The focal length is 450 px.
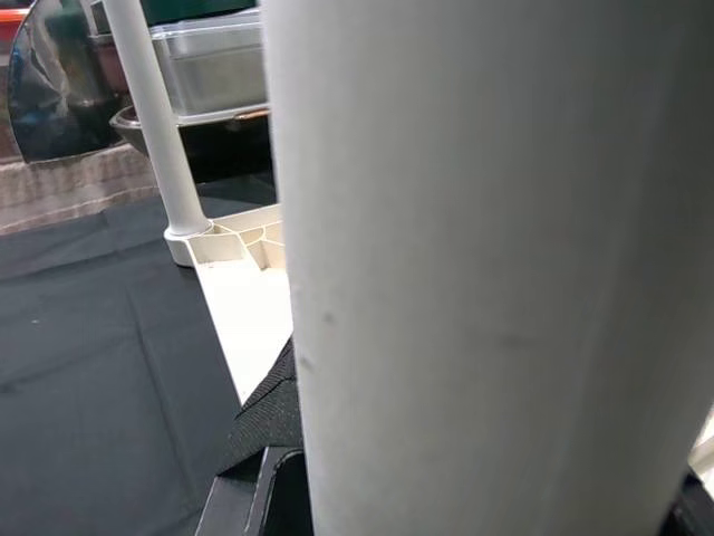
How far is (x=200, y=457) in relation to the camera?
0.285 meters

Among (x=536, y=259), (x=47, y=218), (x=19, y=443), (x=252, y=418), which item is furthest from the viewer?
(x=47, y=218)

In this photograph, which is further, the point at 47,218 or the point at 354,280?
the point at 47,218

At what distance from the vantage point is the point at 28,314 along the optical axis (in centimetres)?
43.5

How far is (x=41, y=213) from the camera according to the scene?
964mm

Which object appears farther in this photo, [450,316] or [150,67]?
[150,67]

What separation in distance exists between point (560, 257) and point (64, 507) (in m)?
0.323

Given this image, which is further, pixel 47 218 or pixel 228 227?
pixel 47 218

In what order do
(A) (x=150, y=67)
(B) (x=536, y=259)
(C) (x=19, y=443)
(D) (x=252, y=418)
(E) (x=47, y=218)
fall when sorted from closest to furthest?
(B) (x=536, y=259)
(D) (x=252, y=418)
(C) (x=19, y=443)
(A) (x=150, y=67)
(E) (x=47, y=218)

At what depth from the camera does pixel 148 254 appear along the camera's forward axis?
20.84 inches

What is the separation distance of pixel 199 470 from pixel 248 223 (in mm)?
296

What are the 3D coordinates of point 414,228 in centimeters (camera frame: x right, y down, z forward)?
(0.6, -0.3, 4.4)

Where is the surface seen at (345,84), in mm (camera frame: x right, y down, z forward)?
(-1, -16, 41)

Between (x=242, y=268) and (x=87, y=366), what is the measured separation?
0.501 ft

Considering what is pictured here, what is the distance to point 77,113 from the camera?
3.181 feet

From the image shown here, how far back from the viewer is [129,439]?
0.300 m

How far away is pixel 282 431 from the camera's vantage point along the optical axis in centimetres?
6.8

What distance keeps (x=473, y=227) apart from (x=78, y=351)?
429mm

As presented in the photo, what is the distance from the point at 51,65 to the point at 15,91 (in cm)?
8.9

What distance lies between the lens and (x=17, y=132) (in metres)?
0.907

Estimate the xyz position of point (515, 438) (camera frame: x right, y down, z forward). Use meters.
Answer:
(0.018, 0.020, 0.051)

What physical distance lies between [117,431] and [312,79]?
335 millimetres

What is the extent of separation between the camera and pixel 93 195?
39.40 inches
